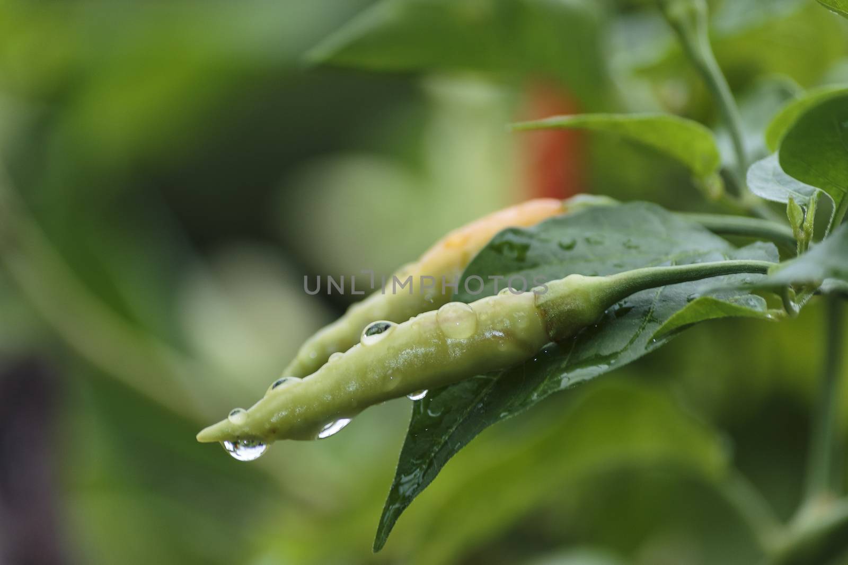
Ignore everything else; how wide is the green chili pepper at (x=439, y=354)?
7 mm
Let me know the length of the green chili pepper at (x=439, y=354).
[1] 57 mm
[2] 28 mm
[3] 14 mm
1
